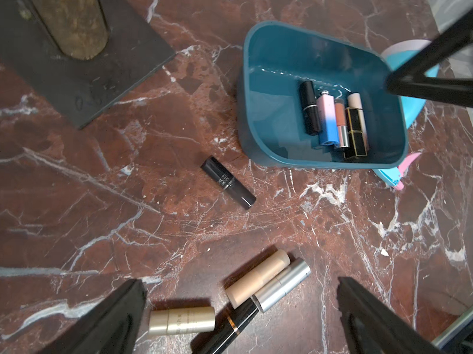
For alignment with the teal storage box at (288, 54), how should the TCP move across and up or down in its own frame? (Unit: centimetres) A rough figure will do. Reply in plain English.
For a straight-on approach to the teal storage box, shift the end effector 7 cm right and 10 cm up.
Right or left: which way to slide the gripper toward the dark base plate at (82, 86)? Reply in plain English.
To center on the dark base plate, the arm must translate left.
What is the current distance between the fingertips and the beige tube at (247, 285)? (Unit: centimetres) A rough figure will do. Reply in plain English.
The beige tube at (247, 285) sits 14 cm from the gripper's fingertips.
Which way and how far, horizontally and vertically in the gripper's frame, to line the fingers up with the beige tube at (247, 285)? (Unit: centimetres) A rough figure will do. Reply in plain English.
In the gripper's frame, pointing the fingers straight at the beige tube at (247, 285) calls for a shift of 1 cm right and 12 cm down.
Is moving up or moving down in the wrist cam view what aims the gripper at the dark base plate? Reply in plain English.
To point straight at the dark base plate, the robot's hand shifts in its camera picture up.
